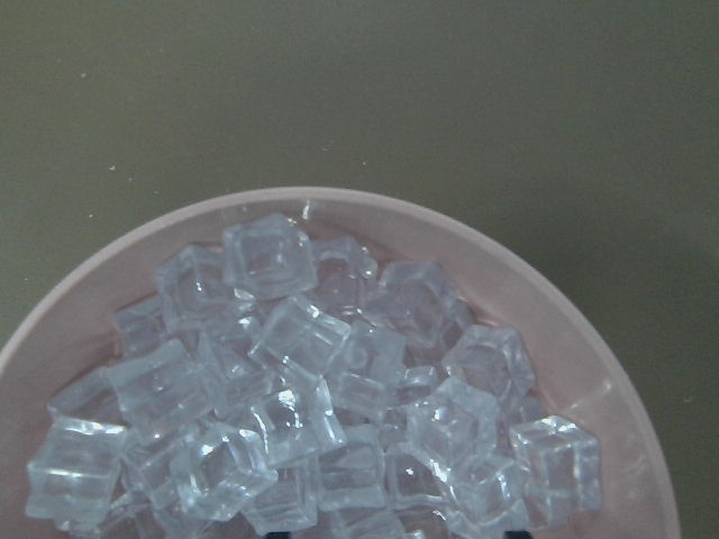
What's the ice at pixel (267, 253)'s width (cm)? Around 2.7 centimeters, I'd say.
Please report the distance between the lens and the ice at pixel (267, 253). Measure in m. 0.163 meters, roughly.
